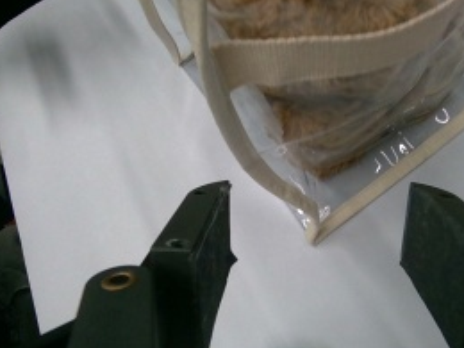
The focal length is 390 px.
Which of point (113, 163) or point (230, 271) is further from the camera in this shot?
point (113, 163)

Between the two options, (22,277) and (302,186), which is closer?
(302,186)

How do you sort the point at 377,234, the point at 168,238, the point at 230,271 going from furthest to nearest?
the point at 230,271 → the point at 377,234 → the point at 168,238

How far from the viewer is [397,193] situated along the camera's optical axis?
0.253 meters

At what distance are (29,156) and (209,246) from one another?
1.305ft

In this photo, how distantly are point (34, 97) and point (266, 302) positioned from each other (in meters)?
0.371

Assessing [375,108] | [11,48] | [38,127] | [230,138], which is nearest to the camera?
[230,138]

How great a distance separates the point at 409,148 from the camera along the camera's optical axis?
0.866 ft

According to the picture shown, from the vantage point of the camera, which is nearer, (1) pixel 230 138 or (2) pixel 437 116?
(1) pixel 230 138

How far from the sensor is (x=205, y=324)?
7.8 cm

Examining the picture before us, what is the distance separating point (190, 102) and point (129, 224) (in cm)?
12.5

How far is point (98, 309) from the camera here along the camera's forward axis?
0.063 meters

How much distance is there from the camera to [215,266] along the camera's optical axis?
0.281 feet

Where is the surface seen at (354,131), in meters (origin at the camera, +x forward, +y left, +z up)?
(0.226, -0.073, 0.026)

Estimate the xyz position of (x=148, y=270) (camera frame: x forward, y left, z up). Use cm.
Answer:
(7.2, 1.5, -1.8)

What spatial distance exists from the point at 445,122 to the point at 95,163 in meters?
0.305

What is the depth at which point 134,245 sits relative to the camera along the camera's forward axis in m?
0.318

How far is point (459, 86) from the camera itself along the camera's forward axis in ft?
0.890

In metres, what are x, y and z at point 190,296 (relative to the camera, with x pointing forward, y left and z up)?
(0.073, 0.008, -0.023)

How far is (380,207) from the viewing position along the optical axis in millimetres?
253

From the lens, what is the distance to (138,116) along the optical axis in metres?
0.393

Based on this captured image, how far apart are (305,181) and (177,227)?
213mm

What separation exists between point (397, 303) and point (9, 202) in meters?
0.596
